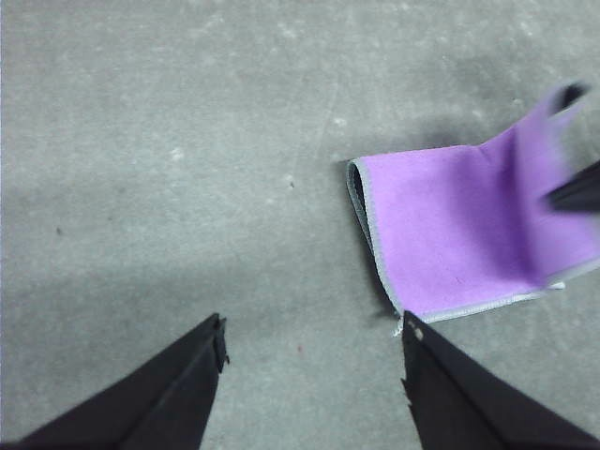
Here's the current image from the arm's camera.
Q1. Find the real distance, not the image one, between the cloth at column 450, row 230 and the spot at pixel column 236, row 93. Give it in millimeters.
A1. 189mm

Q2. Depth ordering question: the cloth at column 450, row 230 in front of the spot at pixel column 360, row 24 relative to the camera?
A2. yes

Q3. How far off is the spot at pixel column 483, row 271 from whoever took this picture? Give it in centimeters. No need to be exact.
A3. 31cm

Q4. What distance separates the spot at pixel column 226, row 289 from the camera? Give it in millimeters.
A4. 267mm

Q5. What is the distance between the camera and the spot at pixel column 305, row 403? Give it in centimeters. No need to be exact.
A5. 26cm

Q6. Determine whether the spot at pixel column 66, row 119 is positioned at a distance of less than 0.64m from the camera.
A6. yes

